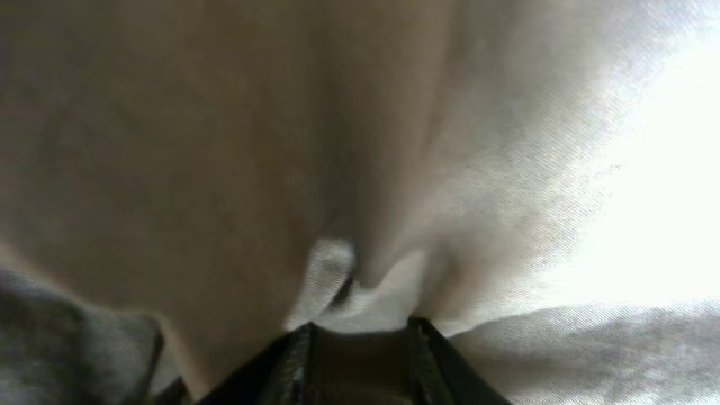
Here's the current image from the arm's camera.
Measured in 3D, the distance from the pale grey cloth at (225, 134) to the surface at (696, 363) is 134 mm.
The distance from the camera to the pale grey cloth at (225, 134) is 75 mm.
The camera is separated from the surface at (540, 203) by 79 mm.
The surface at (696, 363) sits 98 mm from the camera.
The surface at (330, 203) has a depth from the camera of 82 mm.
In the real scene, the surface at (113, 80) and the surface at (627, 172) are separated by 103 mm, point to point.
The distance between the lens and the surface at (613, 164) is 74 mm.
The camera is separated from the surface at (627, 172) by 75 mm.
